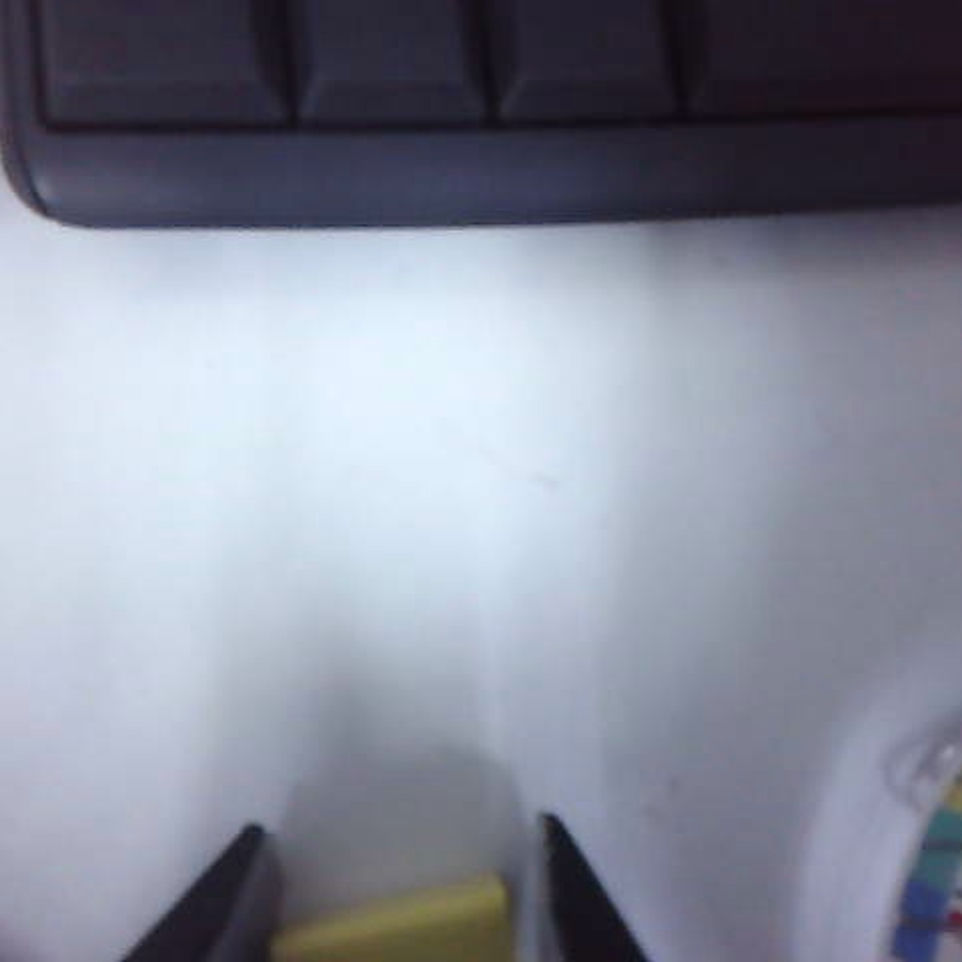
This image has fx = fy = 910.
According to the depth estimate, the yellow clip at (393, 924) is 3.8 inches from the camera.
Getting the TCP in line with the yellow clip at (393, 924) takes 0.1 inches to the left and 0.4 inches down.
